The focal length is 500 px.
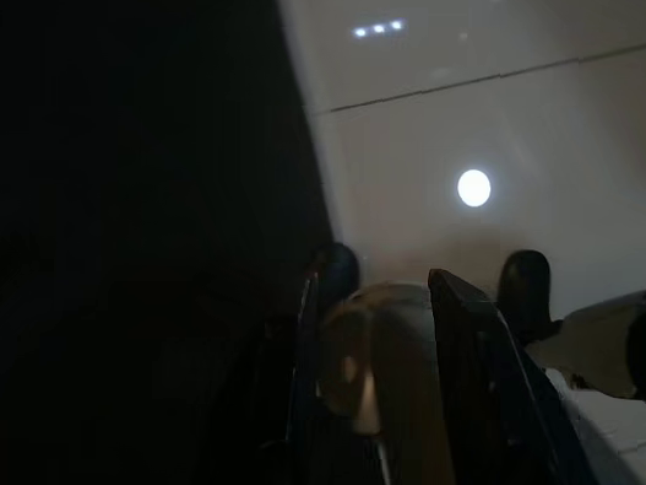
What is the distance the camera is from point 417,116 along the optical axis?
0.623m

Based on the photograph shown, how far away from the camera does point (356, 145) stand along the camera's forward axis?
61.9 centimetres

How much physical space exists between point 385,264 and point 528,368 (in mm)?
561

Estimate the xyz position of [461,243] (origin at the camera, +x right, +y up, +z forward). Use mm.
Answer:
(180, -2, 641)

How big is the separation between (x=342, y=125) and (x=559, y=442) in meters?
0.574

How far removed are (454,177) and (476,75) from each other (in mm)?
131

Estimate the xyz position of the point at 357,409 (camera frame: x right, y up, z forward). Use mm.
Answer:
(19, -92, 275)

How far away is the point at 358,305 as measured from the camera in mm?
343

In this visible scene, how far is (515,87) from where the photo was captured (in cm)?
62.8

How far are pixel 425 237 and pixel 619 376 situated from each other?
302 millimetres

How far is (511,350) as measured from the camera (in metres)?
0.080

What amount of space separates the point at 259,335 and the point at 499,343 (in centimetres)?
4.0

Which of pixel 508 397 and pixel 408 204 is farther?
pixel 408 204

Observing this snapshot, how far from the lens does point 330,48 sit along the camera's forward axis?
60.5 centimetres

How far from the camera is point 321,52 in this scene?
0.604 m

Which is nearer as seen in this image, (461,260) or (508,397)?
(508,397)

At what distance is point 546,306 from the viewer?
0.586 metres

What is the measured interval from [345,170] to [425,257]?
153 mm

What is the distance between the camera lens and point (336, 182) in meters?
0.619

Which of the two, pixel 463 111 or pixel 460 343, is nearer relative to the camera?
pixel 460 343

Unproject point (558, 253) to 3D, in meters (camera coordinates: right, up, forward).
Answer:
(0.315, -0.015, 0.653)
